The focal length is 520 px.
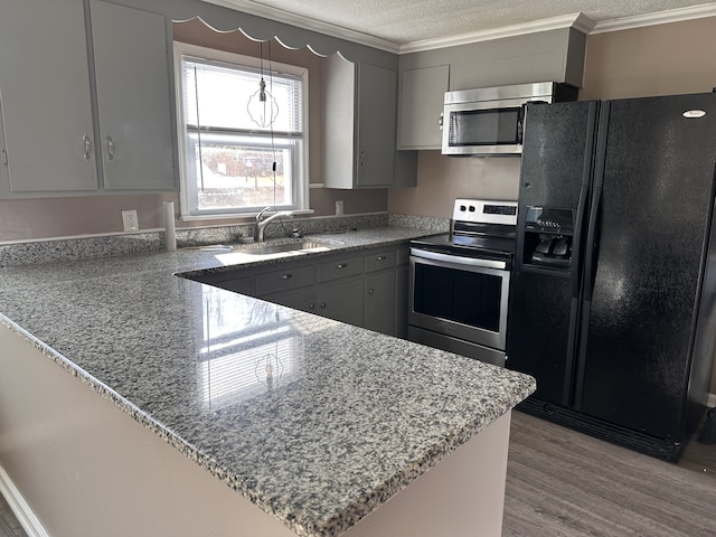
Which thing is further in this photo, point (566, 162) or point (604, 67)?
point (604, 67)

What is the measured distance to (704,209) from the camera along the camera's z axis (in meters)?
2.37

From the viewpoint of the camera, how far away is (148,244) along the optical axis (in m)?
3.02

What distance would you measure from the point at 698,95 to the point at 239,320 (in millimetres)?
2229

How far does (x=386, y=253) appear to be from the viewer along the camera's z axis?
12.1 ft

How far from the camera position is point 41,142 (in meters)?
2.31

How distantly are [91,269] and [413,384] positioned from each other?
6.37ft

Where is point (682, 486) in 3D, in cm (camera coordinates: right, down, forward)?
(148, 99, 238)

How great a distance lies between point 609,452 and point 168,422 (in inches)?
95.6

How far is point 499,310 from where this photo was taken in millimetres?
3299

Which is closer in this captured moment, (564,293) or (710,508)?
(710,508)

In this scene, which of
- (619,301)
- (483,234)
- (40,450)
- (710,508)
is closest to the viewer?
(40,450)

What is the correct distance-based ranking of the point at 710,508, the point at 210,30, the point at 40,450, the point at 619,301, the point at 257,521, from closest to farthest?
1. the point at 257,521
2. the point at 40,450
3. the point at 710,508
4. the point at 619,301
5. the point at 210,30

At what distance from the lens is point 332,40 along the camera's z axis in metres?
3.48

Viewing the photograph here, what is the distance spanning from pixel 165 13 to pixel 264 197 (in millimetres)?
1375

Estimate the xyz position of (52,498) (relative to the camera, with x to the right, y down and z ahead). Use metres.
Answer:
(-1.10, 0.82, 1.87)

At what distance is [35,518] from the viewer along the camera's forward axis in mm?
2035

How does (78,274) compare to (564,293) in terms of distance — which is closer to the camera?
(78,274)

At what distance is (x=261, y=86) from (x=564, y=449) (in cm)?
284

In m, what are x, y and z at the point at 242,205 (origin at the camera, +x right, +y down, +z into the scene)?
(-0.79, -0.43, 3.57)

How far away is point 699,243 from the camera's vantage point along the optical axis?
7.84 ft

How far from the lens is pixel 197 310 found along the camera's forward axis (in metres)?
1.77

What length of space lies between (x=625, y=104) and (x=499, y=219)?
1341mm
